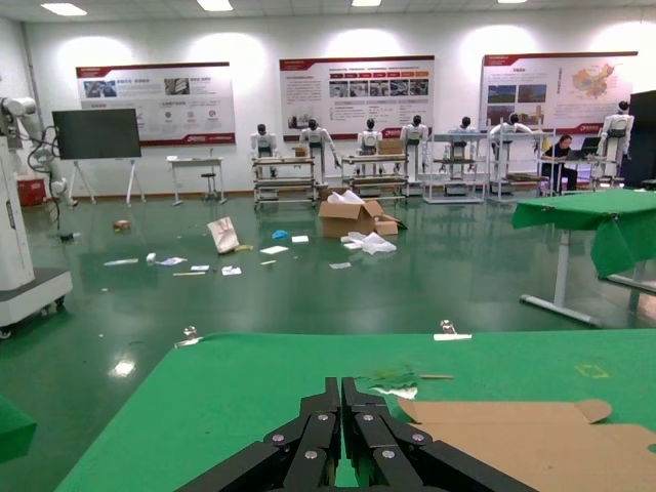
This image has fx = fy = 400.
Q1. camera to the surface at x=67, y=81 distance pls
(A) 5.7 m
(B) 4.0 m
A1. (A)

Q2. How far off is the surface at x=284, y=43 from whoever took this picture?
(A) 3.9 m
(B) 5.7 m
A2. (B)

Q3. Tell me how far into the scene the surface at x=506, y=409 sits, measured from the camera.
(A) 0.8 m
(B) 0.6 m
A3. (B)

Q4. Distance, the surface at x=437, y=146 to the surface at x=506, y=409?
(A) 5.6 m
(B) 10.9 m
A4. (A)

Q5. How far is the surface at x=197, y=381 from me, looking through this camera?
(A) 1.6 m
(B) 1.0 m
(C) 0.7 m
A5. (C)

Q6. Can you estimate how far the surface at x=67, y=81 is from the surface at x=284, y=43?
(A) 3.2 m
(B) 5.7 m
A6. (A)

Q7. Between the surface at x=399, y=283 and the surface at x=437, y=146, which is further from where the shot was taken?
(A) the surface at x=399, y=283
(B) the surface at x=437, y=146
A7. (B)

